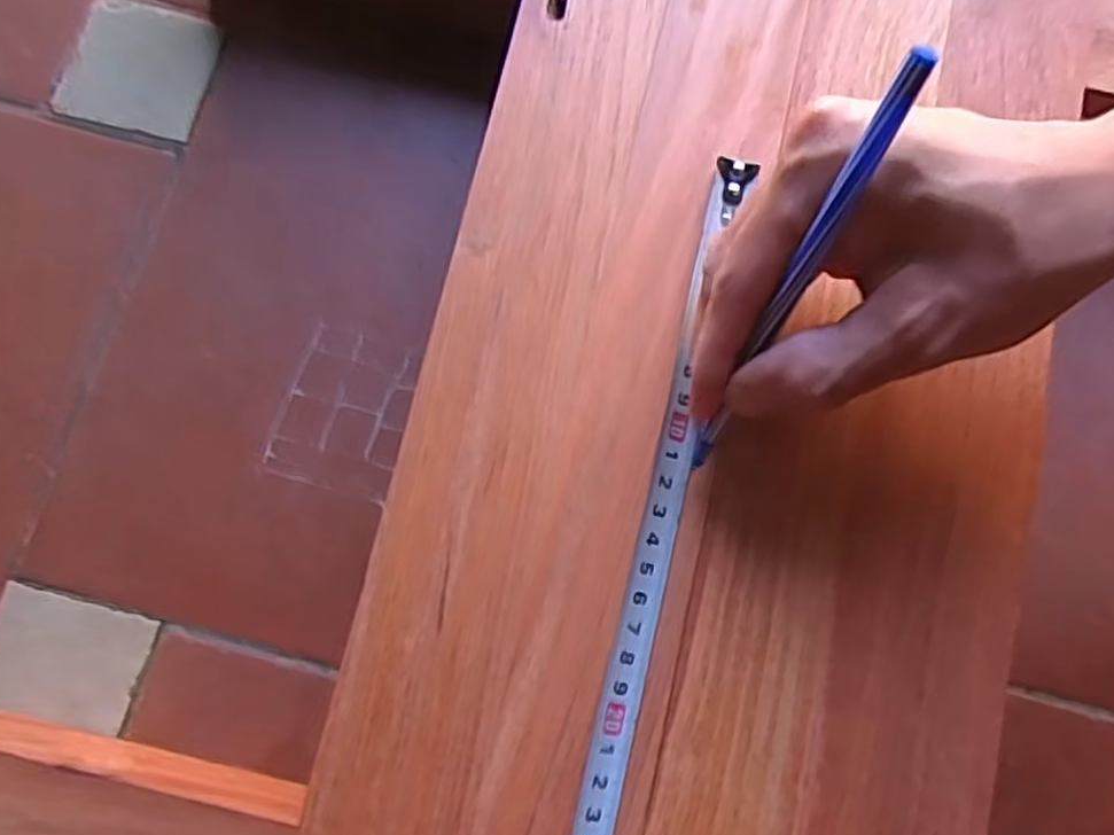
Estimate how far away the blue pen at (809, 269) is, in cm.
23.1
